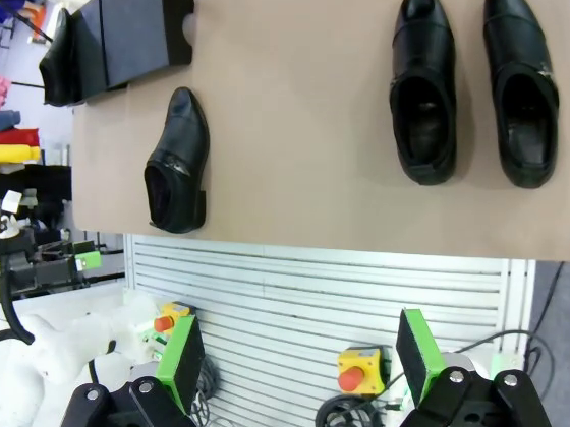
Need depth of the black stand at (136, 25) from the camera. 64.6 centimeters
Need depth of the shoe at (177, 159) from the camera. 61.5 centimeters
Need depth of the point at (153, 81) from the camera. 74.7 centimeters
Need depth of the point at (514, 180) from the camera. 35.5 centimeters
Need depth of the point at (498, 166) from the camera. 41.4 centimeters
